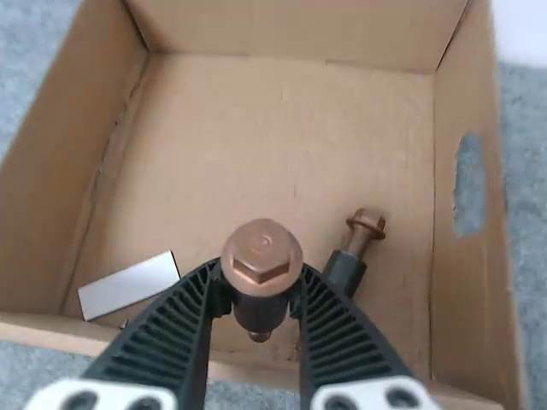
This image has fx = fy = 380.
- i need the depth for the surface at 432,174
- 8.5 inches
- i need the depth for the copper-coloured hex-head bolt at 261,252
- 4.3 inches
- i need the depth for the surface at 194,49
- 9.6 inches
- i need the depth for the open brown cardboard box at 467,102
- 7.3 inches
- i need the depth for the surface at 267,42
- 9.0 inches
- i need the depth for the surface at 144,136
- 9.2 inches
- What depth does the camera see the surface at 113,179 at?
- 8.8 inches
